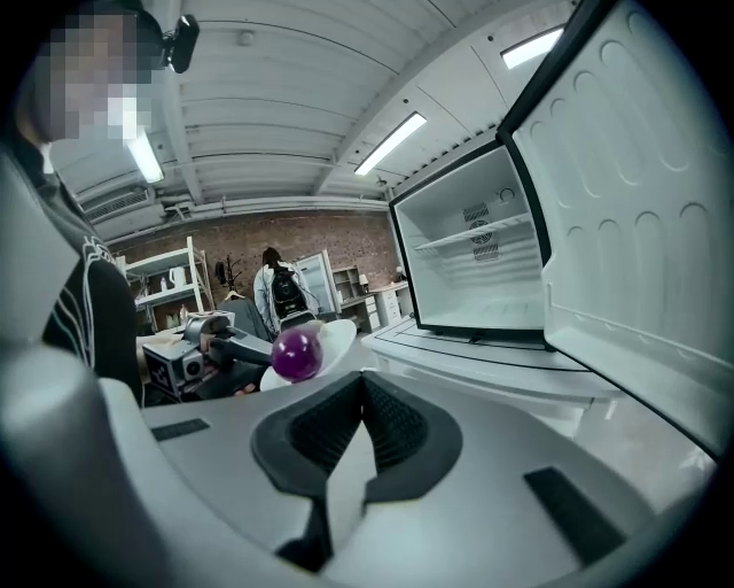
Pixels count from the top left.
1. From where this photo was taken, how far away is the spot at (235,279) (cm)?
216.4 cm
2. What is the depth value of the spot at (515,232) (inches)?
17.8 in
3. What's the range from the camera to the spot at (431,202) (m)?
0.560 m
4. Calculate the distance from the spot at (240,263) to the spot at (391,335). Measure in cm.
280.6 cm
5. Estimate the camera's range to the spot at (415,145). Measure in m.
2.410 m
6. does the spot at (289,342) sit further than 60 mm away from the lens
yes
